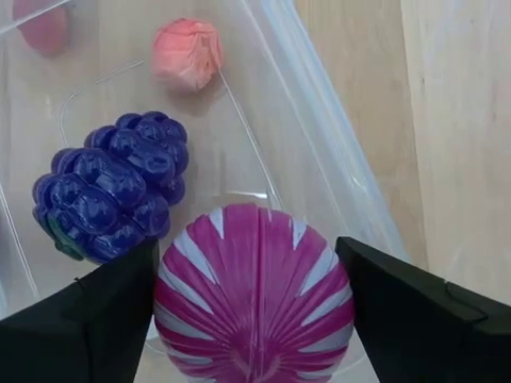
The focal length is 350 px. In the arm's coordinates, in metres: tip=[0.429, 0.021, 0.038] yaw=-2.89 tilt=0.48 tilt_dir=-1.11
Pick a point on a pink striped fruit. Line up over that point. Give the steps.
Pink striped fruit: at (256, 303)
Going straight down, the gripper lands at: (246, 251)
Error right in the picture ≈ 0.002 m
Error up in the picture ≈ -0.011 m
Picture right, in the arm's axes = (cos(yaw), sin(yaw)) = (cos(-2.89), sin(-2.89)) = (-0.969, -0.249)
Picture up, in the arm's axes = (-sin(yaw), cos(yaw)) = (0.249, -0.969)
Move = error right × picture right + error up × picture up = 0.002 × (-0.969, -0.249) + (-0.011) × (0.249, -0.969) = (-0.005, 0.010) m
Goal = tip + move = (0.429, 0.021) + (-0.005, 0.010) = (0.424, 0.031) m
Distance to move = √((-0.005)² + 0.010²) = 0.011 m
Lined up before moving (within 0.02 m)? 0.011 < 0.02, so yes
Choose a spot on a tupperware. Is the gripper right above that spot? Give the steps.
Tupperware: at (12, 102)
Going straight down, the gripper lands at: (246, 251)
Error right in the picture ≈ -0.113 m
Error up in the picture ≈ 0.067 m
Picture right, in the arm's axes = (cos(yaw), sin(yaw)) = (cos(-2.89), sin(-2.89)) = (-0.969, -0.249)
Picture up, in the arm's axes = (-sin(yaw), cos(yaw)) = (0.249, -0.969)
Move = error right × picture right + error up × picture up = -0.113 × (-0.969, -0.249) + 0.067 × (0.249, -0.969) = (0.126, -0.037) m
Goal = tip + move = (0.429, 0.021) + (0.126, -0.037) = (0.555, -0.016) m
Distance to move = √(0.126² + (-0.037)²) = 0.131 m
Lined up (within 0.02 m)? 0.131 ≥ 0.02, so no
